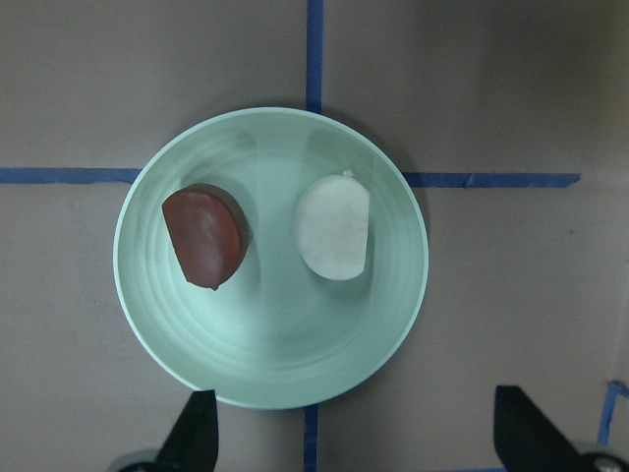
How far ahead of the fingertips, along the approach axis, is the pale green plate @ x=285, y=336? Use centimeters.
16.4 cm.

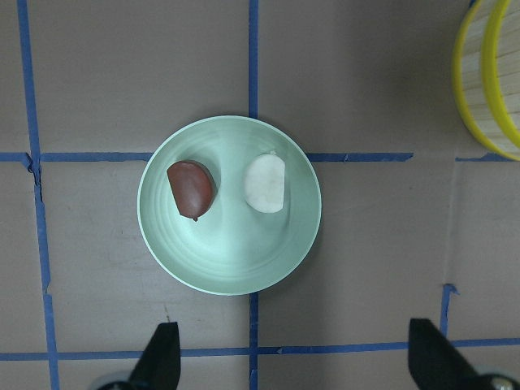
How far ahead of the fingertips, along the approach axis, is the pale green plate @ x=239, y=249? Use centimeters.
27.9 cm.

